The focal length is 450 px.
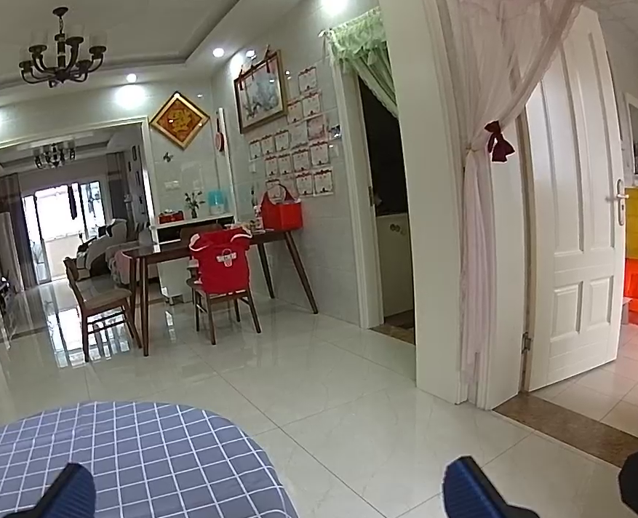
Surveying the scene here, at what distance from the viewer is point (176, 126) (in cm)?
440.8

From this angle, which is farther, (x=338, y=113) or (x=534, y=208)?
(x=338, y=113)

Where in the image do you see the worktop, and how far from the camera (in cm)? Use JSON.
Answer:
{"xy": [184, 509], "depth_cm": 36.2}

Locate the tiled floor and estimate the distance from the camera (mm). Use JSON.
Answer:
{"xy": [409, 423], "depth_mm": 1718}

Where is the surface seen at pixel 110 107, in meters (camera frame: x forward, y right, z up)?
(4.040, -2.037, 1.631)

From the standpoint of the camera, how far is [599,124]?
6.024ft

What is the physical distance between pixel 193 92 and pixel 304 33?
1.883 m

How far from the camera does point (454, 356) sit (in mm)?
1810

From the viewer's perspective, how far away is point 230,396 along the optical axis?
209.4cm

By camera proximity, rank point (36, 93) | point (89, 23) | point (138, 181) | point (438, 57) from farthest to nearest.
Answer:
1. point (138, 181)
2. point (36, 93)
3. point (89, 23)
4. point (438, 57)

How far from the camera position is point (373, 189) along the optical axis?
2.962 m

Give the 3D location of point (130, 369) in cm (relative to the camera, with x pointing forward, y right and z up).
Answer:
(257.8, -118.6, -67.5)

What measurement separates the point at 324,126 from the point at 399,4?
1.344m

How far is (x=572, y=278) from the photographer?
1.853 meters

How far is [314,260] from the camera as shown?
337.4cm

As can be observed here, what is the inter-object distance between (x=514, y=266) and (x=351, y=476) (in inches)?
41.16

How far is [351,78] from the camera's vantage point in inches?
108.51

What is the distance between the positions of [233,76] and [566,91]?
314.0 cm

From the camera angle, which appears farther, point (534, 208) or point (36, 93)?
point (36, 93)
